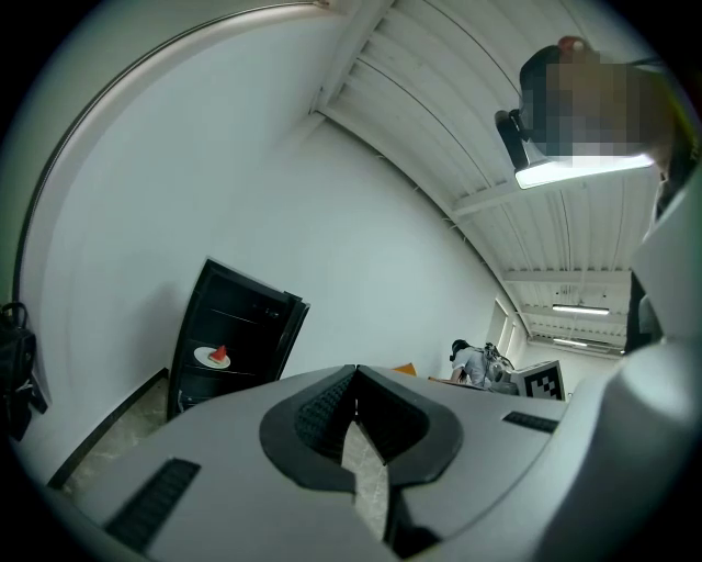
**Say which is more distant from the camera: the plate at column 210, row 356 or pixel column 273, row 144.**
pixel column 273, row 144

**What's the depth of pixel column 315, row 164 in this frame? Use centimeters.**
128.4 cm

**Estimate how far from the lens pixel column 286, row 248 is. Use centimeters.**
123.0 cm

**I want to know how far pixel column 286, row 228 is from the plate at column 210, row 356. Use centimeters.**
101.7 cm

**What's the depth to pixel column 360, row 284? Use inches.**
58.6 in

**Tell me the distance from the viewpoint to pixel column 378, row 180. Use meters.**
1.548 m

